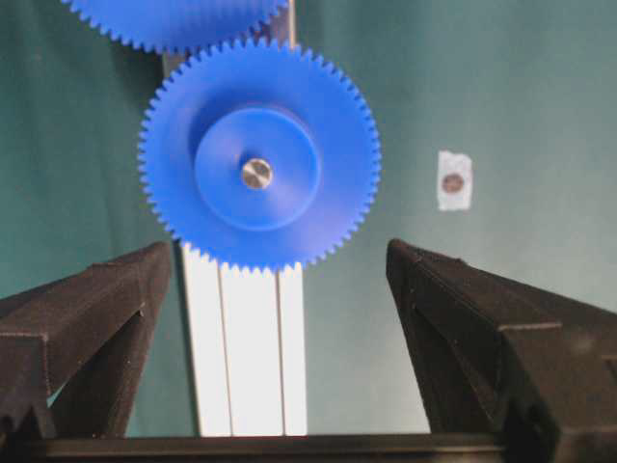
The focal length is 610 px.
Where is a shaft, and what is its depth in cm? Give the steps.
Position in the image: (256, 174)
Endpoints: (242, 173), (272, 173)
Span in pixels = 272 − 242 = 30 px
True span ≈ 1.2 cm
Depth = focal length × true span / span in pixels = 610 × 1.2 / 30 = 24.4 cm
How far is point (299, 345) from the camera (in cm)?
36.4
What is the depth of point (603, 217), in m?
0.344
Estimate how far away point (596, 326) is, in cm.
9.7
